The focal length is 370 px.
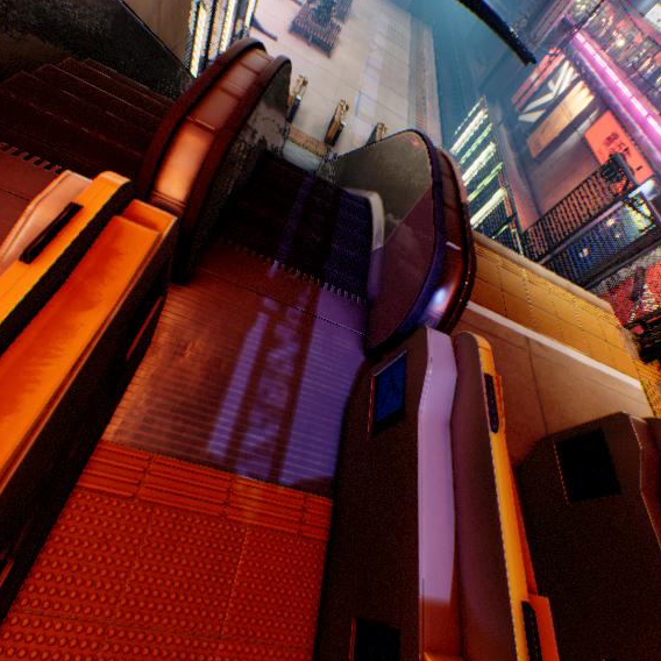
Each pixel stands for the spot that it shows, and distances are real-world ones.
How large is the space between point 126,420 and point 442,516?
71.3 inches

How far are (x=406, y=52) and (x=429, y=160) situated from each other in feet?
108

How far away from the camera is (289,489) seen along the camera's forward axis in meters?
2.42

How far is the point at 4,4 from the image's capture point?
277cm

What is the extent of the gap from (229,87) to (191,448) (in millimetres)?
2581

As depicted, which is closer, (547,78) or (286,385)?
(286,385)

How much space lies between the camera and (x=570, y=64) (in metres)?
24.9

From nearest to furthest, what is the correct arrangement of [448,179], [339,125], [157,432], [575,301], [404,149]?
[157,432] < [448,179] < [404,149] < [575,301] < [339,125]

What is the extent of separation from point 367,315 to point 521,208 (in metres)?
23.8

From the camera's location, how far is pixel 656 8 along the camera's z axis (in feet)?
124

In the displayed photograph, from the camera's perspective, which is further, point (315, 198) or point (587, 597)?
point (315, 198)

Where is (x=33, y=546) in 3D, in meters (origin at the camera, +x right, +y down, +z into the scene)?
(-1.24, 0.90, 1.62)

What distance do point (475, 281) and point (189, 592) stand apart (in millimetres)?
4162

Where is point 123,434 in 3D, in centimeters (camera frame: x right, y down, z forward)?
(-118, 59, 219)

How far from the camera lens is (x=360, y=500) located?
217cm

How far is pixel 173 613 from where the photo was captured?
1.90 meters

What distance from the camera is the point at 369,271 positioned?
373 cm

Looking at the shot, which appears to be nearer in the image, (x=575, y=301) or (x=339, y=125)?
(x=575, y=301)

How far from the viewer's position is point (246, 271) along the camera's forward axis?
311 centimetres

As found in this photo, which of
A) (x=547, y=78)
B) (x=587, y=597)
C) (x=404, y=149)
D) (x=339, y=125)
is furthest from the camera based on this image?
(x=547, y=78)

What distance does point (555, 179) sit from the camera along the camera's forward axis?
22.6 meters

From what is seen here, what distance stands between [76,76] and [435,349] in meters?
4.27

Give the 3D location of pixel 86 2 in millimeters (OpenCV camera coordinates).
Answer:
(-2373, -3200, 3600)
